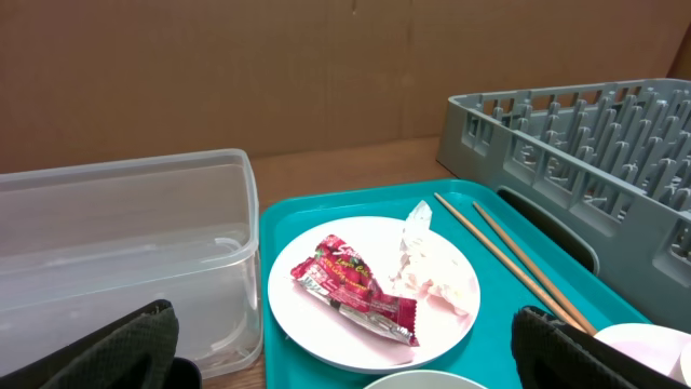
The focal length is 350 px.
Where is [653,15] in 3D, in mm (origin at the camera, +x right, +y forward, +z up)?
(621, 704, 364)

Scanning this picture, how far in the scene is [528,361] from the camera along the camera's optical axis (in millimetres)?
88

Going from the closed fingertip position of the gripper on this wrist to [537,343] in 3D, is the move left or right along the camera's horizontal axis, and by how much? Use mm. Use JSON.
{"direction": "right", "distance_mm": 47}

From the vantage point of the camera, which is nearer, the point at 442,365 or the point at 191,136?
the point at 442,365

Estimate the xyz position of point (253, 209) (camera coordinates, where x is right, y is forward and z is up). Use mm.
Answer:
(-71, 265, -10)

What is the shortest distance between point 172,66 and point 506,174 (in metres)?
0.490

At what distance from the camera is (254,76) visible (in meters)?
0.546

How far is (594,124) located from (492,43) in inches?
8.77

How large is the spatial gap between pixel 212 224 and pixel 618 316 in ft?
1.306

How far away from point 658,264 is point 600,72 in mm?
618

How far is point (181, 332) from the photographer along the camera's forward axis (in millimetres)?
243

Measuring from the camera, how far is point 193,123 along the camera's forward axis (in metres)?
0.558

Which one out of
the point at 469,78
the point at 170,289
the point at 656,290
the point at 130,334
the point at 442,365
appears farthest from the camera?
the point at 469,78

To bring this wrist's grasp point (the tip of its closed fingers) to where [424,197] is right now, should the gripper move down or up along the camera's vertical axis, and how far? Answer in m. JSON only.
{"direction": "up", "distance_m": 0.031}

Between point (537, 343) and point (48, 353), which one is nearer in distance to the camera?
point (537, 343)

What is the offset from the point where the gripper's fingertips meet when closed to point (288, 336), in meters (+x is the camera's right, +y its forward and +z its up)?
(-0.042, 0.165, -0.071)

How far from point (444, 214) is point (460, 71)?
0.334m

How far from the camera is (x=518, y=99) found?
0.592m

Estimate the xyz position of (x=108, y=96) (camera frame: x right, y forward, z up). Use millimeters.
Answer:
(-350, 509, 145)

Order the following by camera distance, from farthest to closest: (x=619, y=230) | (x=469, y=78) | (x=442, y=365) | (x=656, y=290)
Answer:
(x=469, y=78) > (x=619, y=230) > (x=656, y=290) > (x=442, y=365)

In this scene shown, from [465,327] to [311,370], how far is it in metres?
0.121

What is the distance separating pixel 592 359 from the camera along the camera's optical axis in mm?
66

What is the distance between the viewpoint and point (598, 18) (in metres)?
0.670

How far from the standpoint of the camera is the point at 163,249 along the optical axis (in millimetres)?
380

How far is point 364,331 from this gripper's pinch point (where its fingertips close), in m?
0.201

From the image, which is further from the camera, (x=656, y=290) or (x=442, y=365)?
(x=656, y=290)

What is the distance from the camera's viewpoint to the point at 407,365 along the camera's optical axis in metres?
0.240
